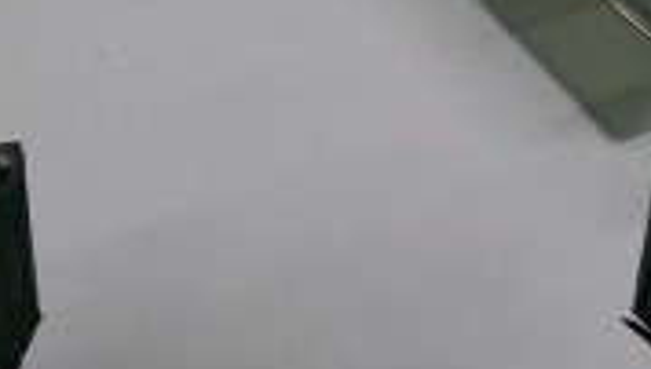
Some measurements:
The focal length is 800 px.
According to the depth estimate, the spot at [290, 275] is 17.3 cm from the camera.
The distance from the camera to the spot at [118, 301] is 16.2 cm.
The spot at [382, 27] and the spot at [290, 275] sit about 8.7 cm from each other.
